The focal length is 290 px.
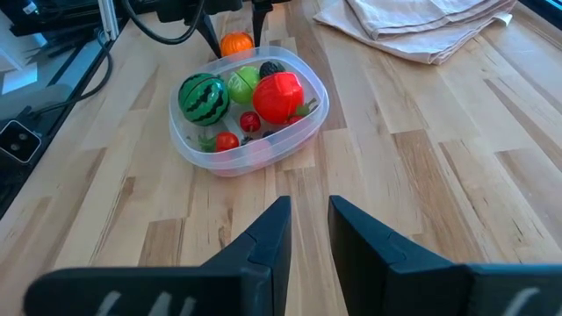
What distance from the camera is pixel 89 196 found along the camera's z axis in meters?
0.311

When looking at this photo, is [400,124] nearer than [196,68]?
Yes

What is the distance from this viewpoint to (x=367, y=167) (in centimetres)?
28.6

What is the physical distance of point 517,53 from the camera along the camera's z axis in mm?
368

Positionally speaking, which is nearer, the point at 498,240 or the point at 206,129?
the point at 498,240

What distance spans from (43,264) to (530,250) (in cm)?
42.0

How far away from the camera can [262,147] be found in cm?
25.9

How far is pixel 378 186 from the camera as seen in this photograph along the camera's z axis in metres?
0.271

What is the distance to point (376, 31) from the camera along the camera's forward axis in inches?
16.75

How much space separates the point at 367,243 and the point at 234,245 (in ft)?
0.104

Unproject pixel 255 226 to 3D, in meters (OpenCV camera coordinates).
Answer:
(-0.009, 0.018, 0.078)

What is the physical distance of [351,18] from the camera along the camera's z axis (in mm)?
477

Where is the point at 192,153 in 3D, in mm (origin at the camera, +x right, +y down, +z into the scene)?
(-93, -7, 279)

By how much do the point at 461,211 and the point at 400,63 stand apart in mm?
229

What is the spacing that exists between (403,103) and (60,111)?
1.566 feet

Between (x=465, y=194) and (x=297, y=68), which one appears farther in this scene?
(x=297, y=68)

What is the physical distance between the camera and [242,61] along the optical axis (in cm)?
36.5

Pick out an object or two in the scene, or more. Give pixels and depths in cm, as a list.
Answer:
- red apple (278, 96): 29.5 cm
- striped melon (204, 98): 29.9 cm
- green apple (245, 85): 31.7 cm
- dark berry (272, 68): 32.3 cm
- tupperware (248, 112): 32.2 cm
